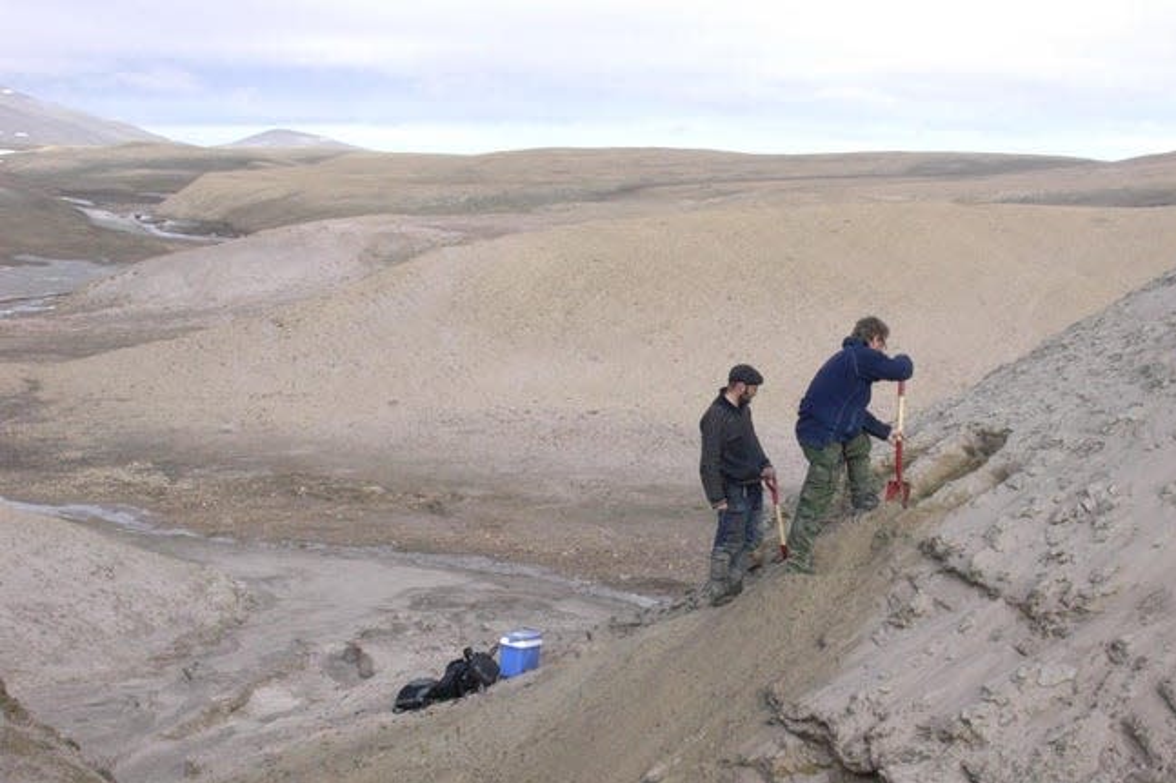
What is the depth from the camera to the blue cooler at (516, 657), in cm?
897.7
